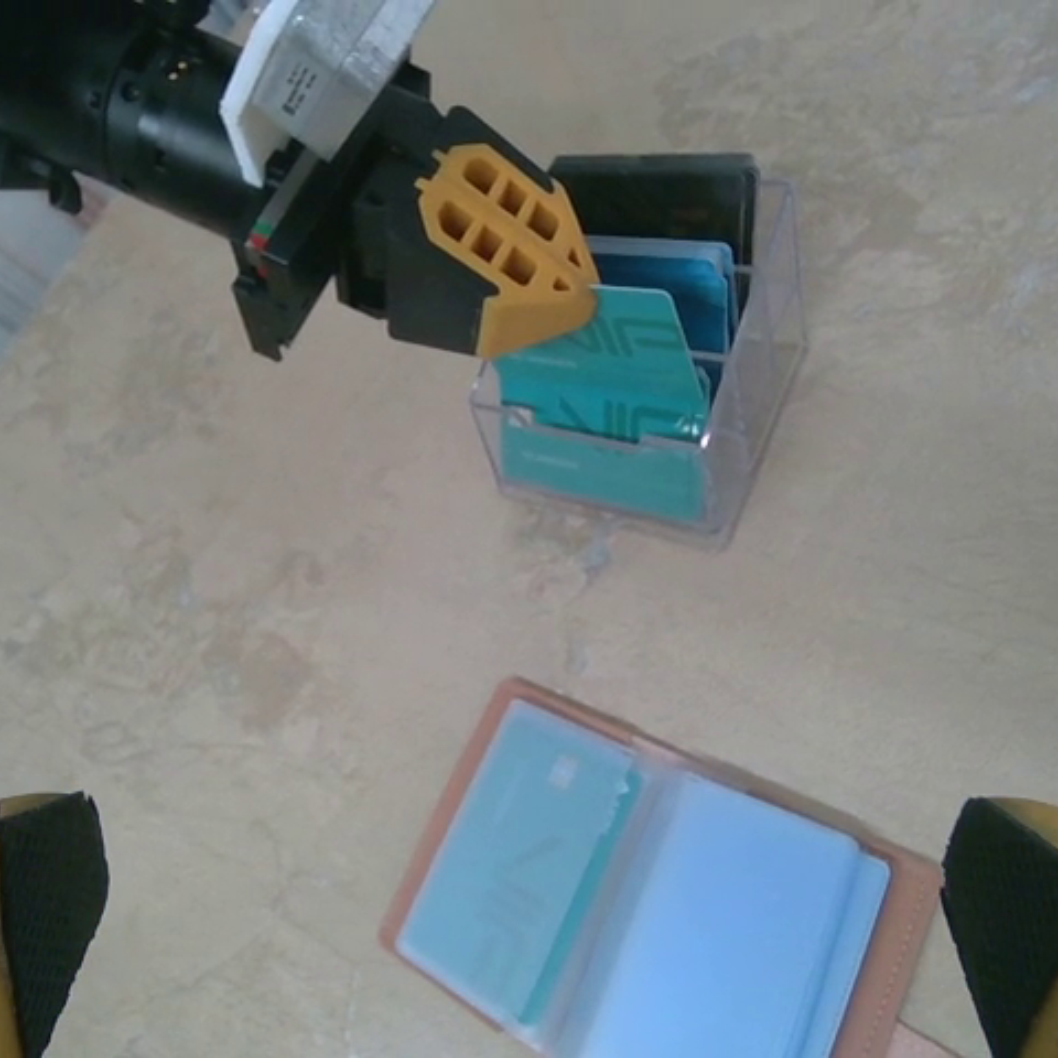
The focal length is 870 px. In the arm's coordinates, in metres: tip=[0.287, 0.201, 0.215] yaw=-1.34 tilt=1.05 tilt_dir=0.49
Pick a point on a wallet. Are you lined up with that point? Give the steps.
Wallet: at (761, 904)
Going straight down, the gripper lands at: (805, 957)
Error right in the picture ≈ -0.011 m
Error up in the picture ≈ 0.015 m
Picture right, in the arm's axes = (cos(yaw), sin(yaw)) = (cos(-1.34), sin(-1.34)) = (0.229, -0.973)
Picture up, in the arm's axes = (-sin(yaw), cos(yaw)) = (0.973, 0.229)
Move = error right × picture right + error up × picture up = -0.011 × (0.229, -0.973) + 0.015 × (0.973, 0.229) = (0.012, 0.014) m
Goal = tip + move = (0.287, 0.201) + (0.012, 0.014) = (0.299, 0.215) m
Length of the move = √(0.012² + 0.014²) = 0.018 m
Lined up (within 0.02 m)? 0.018 < 0.02, so yes
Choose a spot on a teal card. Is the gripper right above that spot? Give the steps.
Teal card: at (607, 364)
Going straight down, the gripper lands at: (805, 957)
Error right in the picture ≈ -0.032 m
Error up in the picture ≈ 0.189 m
Picture right, in the arm's axes = (cos(yaw), sin(yaw)) = (cos(-1.34), sin(-1.34)) = (0.229, -0.973)
Picture up, in the arm's axes = (-sin(yaw), cos(yaw)) = (0.973, 0.229)
Move = error right × picture right + error up × picture up = -0.032 × (0.229, -0.973) + 0.189 × (0.973, 0.229) = (0.177, 0.074) m
Goal = tip + move = (0.287, 0.201) + (0.177, 0.074) = (0.464, 0.275) m
Length of the move = √(0.177² + 0.074²) = 0.192 m
Lined up (within 0.02 m)? 0.192 ≥ 0.02, so no
